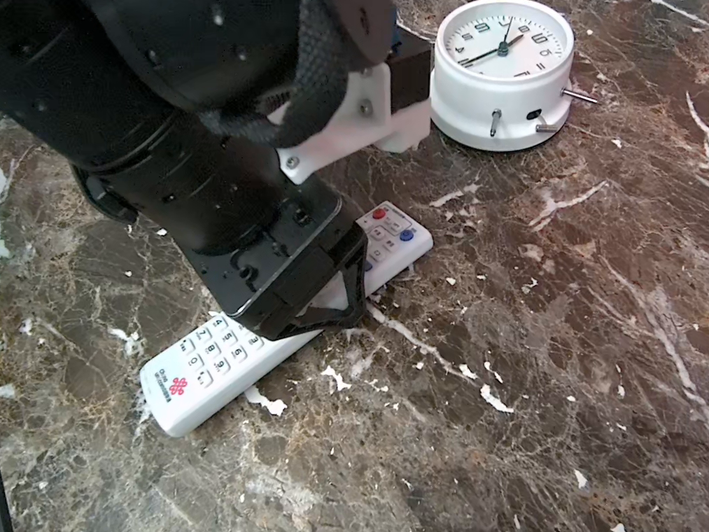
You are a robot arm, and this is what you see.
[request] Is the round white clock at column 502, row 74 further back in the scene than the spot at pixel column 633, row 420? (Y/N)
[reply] Y.
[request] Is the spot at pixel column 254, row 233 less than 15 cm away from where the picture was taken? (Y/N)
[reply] N.
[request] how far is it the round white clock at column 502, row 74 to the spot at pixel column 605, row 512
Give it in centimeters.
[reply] 28 cm.
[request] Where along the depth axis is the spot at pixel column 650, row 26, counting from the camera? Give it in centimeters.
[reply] 42 cm.
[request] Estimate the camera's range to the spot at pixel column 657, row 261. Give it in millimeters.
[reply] 288 mm.
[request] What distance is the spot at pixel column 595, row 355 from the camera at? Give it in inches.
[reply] 10 in.
